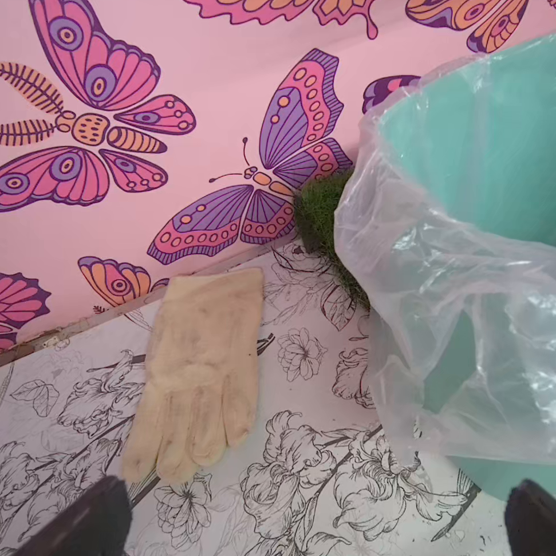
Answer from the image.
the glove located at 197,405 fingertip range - 346 millimetres
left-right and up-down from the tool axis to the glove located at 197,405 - left by 128 millimetres, down by 205 millimetres
